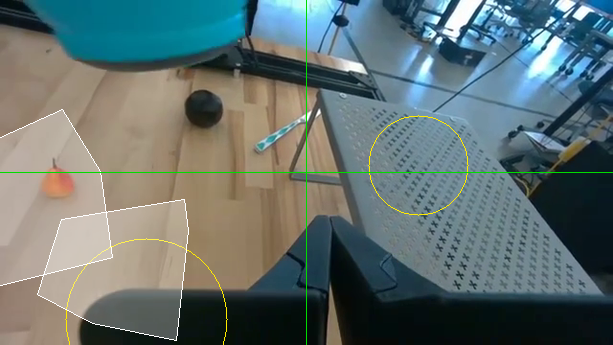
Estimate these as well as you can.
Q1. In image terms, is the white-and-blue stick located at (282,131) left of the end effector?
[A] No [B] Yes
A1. B

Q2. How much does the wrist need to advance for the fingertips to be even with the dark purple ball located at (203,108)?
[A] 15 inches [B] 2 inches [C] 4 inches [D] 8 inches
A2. A

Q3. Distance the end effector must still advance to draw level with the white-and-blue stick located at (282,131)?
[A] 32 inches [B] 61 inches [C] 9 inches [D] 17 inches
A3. D

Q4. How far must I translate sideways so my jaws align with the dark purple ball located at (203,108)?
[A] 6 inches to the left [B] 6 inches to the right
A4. A

